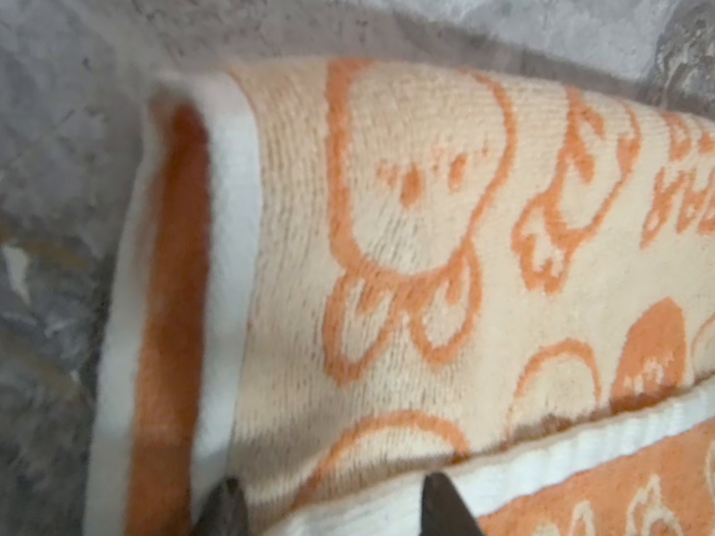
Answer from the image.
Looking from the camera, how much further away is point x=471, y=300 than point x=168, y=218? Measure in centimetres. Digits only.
4
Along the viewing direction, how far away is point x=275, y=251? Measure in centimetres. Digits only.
8
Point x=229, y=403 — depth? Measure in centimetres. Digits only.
9
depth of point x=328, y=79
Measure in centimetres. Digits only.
8
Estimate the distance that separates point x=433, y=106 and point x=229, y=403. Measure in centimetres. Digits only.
6
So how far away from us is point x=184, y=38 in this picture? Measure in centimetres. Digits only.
8
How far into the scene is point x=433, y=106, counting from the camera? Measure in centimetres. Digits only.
9
